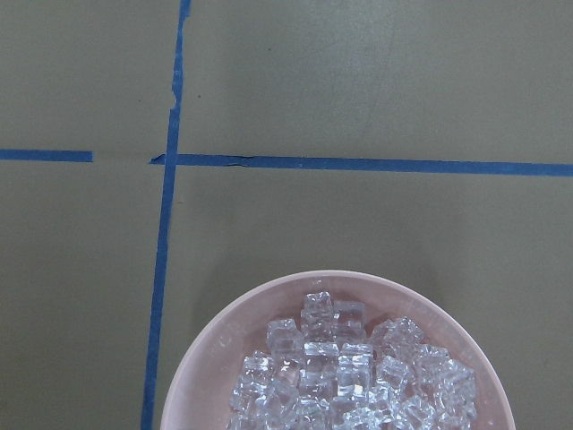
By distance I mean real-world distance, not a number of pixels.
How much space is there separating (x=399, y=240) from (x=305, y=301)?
0.337 feet

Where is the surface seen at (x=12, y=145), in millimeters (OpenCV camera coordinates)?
(-253, -63, 380)

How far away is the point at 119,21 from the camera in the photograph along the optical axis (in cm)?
38.5

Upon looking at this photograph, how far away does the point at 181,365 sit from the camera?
24.6 centimetres

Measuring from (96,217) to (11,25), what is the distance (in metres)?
0.209

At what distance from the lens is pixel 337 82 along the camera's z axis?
361mm

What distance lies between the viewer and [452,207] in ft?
1.119

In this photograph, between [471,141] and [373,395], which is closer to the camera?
[373,395]

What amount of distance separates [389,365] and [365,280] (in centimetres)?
8.2

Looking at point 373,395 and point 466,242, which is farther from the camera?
point 466,242

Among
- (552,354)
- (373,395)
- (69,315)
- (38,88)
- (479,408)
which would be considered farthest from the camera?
(38,88)

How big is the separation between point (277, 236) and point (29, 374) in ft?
0.801

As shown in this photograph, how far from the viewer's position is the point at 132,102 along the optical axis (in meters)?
0.375

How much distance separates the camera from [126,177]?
367mm

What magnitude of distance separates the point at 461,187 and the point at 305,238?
0.136m

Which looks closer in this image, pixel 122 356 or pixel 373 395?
pixel 373 395

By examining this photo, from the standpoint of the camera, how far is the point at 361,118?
1.166 feet

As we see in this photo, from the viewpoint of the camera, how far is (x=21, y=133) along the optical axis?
14.97 inches

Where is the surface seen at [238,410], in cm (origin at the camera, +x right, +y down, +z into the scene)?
(-3.5, 14.2, 29.9)

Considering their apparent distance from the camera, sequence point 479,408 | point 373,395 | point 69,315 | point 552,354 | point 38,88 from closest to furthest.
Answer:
1. point 479,408
2. point 373,395
3. point 552,354
4. point 69,315
5. point 38,88

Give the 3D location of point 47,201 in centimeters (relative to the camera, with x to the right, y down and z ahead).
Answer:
(-21.6, -1.1, 37.1)

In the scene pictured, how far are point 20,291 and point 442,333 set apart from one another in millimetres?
348

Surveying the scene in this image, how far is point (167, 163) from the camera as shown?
36.5 cm
